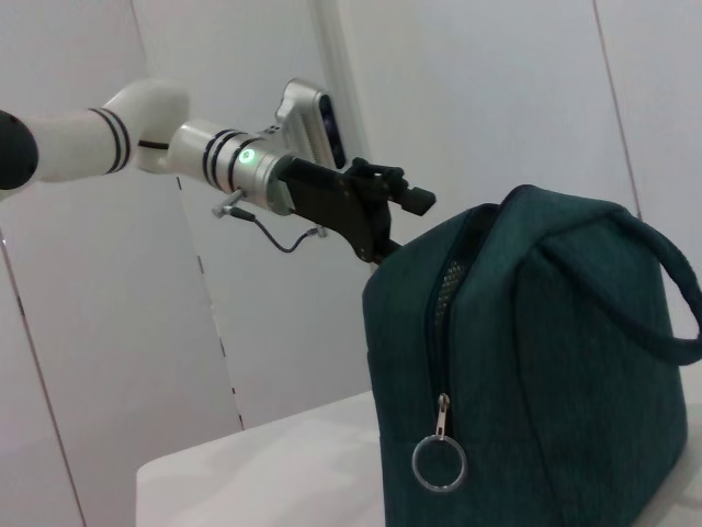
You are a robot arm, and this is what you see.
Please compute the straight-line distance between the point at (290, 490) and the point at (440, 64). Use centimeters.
67.8 centimeters

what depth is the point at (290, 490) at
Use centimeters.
59.7 centimeters

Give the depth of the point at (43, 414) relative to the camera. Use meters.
1.379 meters

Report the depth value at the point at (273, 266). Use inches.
57.1 inches

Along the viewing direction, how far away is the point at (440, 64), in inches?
39.7 inches

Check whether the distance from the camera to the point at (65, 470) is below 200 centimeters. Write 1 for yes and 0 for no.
1

